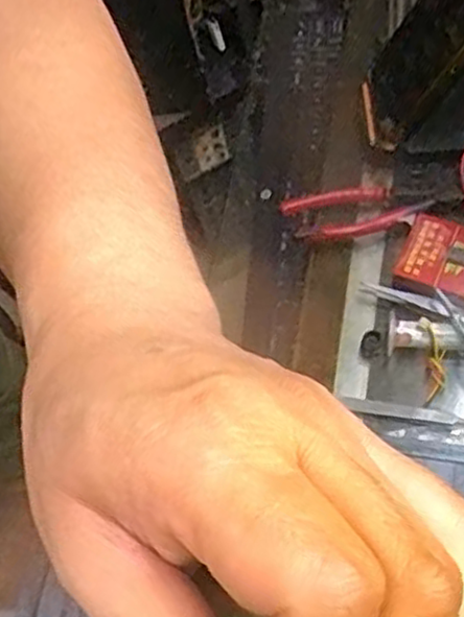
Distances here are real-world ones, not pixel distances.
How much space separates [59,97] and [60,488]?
0.582 ft

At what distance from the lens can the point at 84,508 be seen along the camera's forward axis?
6.66 inches

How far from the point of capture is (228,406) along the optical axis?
152 mm

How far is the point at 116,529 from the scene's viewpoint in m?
0.167

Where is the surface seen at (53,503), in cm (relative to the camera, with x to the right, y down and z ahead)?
(-4.1, 4.6, 17.5)

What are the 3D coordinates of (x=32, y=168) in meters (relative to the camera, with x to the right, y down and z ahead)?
(-0.065, -0.044, 0.276)

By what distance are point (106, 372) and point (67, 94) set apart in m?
0.162

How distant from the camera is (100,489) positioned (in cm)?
16.1

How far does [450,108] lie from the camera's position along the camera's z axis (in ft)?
2.209

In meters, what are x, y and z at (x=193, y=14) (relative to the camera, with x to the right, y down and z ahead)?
(-0.041, -0.368, 1.062)

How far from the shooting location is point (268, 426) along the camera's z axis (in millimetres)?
150

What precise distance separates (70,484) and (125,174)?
0.137 metres

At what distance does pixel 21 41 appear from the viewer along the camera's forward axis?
1.057 feet

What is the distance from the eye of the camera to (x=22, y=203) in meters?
0.268

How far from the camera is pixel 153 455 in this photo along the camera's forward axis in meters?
0.149
